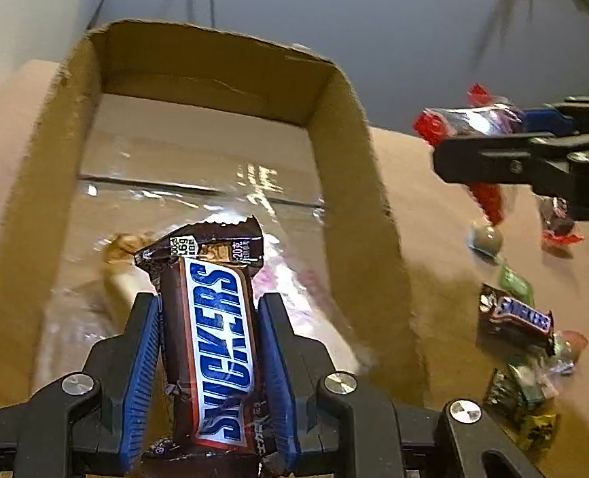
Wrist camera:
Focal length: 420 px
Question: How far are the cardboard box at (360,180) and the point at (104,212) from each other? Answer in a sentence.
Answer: distance from the cardboard box at (360,180) to the point at (104,212) is roughly 146mm

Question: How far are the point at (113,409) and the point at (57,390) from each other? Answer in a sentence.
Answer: distance from the point at (113,409) to the point at (57,390) is roughly 12mm

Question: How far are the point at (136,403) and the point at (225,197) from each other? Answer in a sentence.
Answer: distance from the point at (136,403) to the point at (225,197) is roughly 183mm

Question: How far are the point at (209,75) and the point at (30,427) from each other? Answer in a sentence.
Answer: distance from the point at (209,75) to the point at (30,427) is roughly 256mm

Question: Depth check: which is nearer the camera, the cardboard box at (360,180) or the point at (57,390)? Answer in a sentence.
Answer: Of the cardboard box at (360,180) and the point at (57,390), the shallower in depth is the point at (57,390).

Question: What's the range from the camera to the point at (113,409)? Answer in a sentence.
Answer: The distance from the camera to the point at (113,409) comes out to 69mm.

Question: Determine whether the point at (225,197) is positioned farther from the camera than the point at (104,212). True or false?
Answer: True

